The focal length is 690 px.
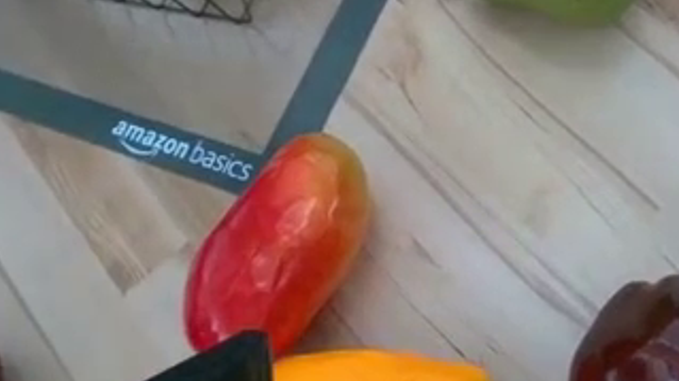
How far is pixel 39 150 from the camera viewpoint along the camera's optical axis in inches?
16.93

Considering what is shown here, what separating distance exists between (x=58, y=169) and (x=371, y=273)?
197 mm

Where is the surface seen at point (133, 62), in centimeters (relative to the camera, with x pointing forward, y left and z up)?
(43.9, 12.0, 7.5)

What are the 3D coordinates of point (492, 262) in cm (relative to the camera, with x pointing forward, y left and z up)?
(32.6, -7.4, -3.5)

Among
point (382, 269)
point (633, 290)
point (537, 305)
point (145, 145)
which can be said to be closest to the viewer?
point (633, 290)

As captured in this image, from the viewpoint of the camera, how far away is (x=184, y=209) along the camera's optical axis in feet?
1.267

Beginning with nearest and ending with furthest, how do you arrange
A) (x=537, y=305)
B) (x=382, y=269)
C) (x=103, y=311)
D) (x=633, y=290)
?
(x=633, y=290) → (x=537, y=305) → (x=382, y=269) → (x=103, y=311)

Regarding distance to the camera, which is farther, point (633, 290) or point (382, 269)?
point (382, 269)

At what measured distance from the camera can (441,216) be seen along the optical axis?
0.344 m

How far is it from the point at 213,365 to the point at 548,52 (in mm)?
318

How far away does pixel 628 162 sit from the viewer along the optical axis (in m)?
0.328

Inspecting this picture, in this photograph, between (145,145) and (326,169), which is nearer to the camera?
(326,169)

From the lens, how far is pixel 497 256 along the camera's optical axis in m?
0.327

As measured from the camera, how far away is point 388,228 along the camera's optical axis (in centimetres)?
34.9

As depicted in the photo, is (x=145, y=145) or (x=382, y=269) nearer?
(x=382, y=269)

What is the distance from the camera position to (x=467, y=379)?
0.272m

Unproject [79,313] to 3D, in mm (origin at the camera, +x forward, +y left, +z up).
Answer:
(377, 133, -65)

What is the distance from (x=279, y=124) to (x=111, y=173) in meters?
0.099

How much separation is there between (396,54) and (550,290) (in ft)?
0.520

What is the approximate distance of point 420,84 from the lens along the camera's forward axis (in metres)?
0.379

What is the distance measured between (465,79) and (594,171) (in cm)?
8.6

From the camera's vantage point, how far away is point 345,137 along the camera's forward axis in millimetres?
377

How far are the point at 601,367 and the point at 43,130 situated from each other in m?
0.344
